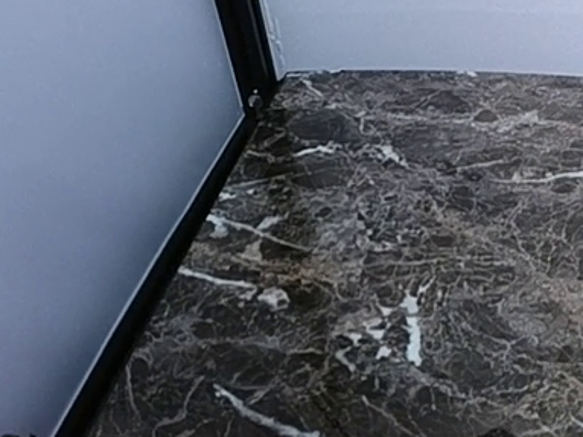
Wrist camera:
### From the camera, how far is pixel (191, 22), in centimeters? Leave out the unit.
38.5

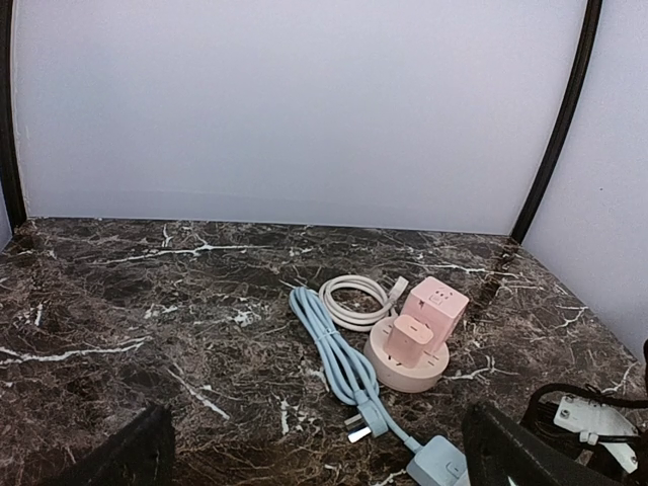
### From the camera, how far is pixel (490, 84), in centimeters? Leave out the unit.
61.5

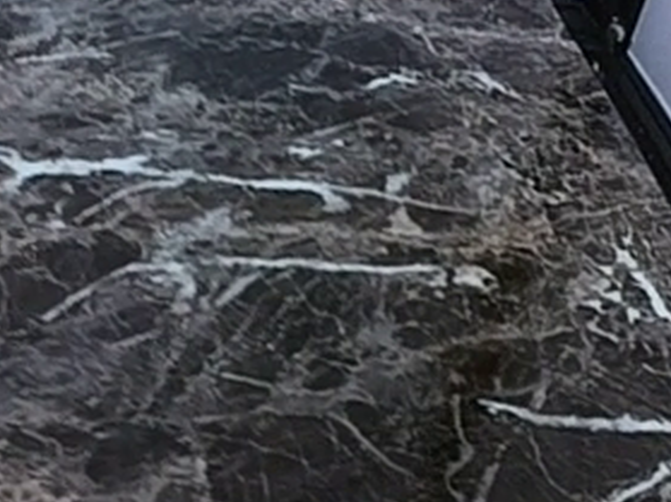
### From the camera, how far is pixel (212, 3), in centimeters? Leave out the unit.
42.4

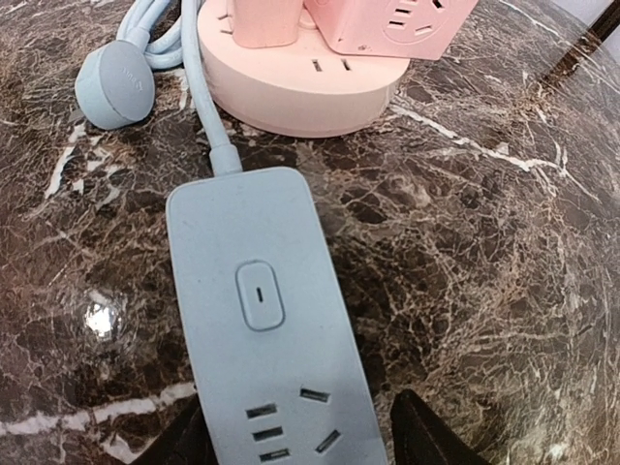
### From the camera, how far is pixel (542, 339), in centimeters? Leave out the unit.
12.6

